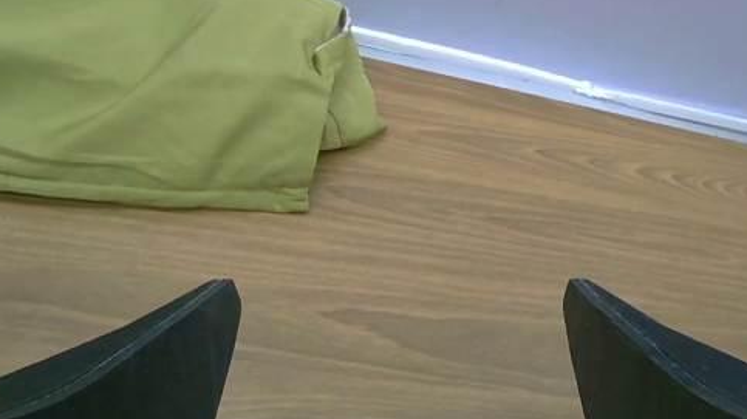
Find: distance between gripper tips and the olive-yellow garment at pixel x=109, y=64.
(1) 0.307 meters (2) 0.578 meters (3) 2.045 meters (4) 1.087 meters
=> (1) 0.307 meters
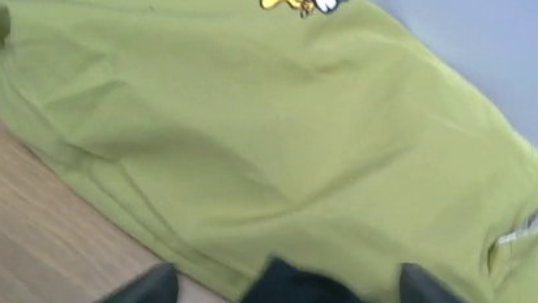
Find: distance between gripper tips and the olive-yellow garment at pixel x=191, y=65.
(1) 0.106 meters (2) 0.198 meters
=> (2) 0.198 meters
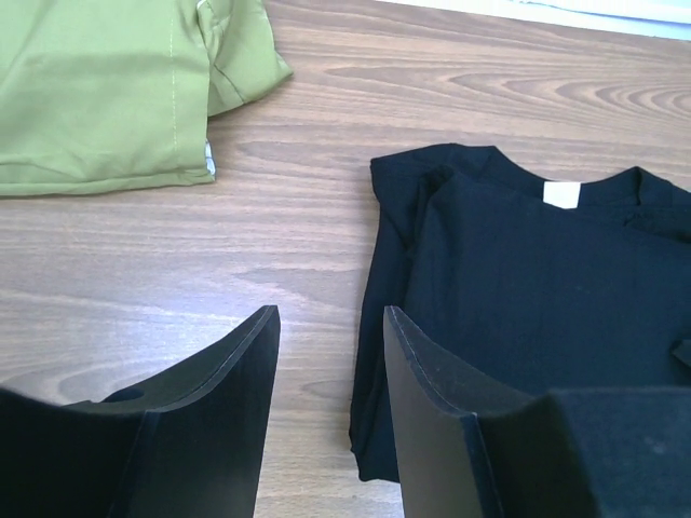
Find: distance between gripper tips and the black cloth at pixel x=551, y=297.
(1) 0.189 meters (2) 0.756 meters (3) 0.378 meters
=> (1) 0.189 meters
